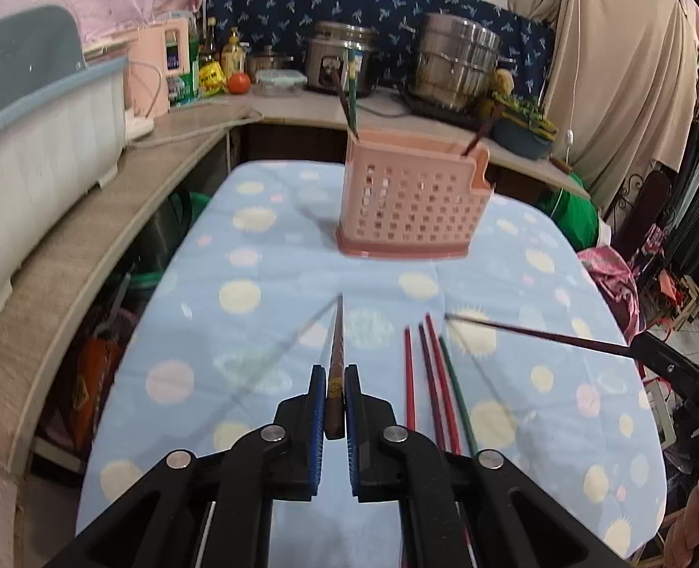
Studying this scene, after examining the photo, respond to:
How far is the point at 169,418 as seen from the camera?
0.211 meters

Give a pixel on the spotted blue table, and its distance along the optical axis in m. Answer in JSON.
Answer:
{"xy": [254, 249], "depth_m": 0.369}

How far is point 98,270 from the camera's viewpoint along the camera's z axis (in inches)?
8.80

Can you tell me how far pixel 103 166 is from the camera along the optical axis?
0.294 metres

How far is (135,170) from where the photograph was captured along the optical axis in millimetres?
358

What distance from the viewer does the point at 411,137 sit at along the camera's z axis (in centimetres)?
34.3

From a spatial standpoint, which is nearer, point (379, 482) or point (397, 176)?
point (379, 482)

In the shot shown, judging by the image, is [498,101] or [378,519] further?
[498,101]

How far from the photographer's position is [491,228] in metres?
0.490

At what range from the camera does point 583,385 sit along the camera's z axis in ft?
0.943

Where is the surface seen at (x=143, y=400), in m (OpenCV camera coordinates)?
(-0.183, 0.103, 0.216)

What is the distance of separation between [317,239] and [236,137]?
0.588m

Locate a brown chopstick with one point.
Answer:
[336, 349]

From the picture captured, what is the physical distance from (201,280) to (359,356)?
0.194 meters

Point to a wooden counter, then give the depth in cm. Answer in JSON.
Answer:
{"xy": [98, 254], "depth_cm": 23.6}

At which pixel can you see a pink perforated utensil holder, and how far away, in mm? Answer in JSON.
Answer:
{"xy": [412, 203], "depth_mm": 340}

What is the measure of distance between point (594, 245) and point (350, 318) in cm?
120.6

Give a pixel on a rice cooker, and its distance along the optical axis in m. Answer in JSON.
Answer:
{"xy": [339, 63], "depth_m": 0.790}

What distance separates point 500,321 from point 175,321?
36.5cm

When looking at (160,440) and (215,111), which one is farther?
(215,111)

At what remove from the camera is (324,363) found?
27.6 cm

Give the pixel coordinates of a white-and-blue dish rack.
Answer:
(18, 168)

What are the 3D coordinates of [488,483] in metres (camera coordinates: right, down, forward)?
(0.031, 0.043, 0.052)
